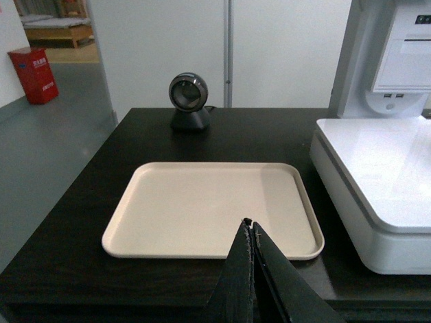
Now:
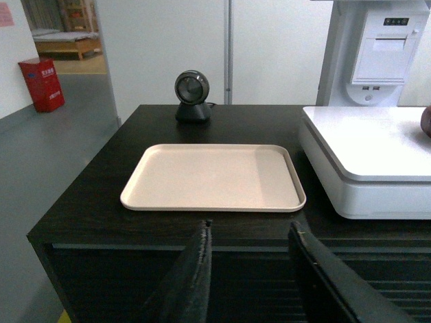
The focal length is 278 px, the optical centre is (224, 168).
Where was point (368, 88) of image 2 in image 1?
[390, 95]
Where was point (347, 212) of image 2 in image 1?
[377, 267]
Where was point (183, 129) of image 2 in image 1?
[179, 140]
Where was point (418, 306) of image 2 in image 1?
out of view
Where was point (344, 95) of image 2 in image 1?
[362, 103]
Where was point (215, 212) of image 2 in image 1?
[215, 258]
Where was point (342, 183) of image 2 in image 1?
[372, 231]
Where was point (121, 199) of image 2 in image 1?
[103, 241]
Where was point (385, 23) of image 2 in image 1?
[417, 21]
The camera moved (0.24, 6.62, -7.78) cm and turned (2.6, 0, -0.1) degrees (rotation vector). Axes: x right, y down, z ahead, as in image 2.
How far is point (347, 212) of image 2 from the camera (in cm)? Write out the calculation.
Match in image 1: (377, 267)
Lens distortion: small
Without the rotation = (377, 267) rotated by (-2.6, 0, 0.1) degrees = (379, 282)
Shift in y = 282 - 212 = 70 px
Pixels from centre = 282 - 168 = 114 px
Depth = (focal length * move down - pixels from centre * move ahead) / shift = (278 * 6.62 - 114 * (-7.78)) / 70 = (1840.36 - (-886.92)) / 70 = 2727.28 / 70 = 39.0 cm
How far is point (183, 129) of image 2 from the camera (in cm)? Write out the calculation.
Match in image 1: (179, 140)
Lens distortion: small
Without the rotation = (179, 140) rotated by (-2.6, 0, 0.1) degrees = (179, 153)
Shift in y = 153 - 129 = 24 px
Pixels from centre = 153 - 168 = -15 px
Depth = (focal length * move down - pixels from centre * move ahead) / shift = (278 * 6.62 - (-15) * (-7.78)) / 24 = (1840.36 - 116.7) / 24 = 1723.66 / 24 = 71.8 cm
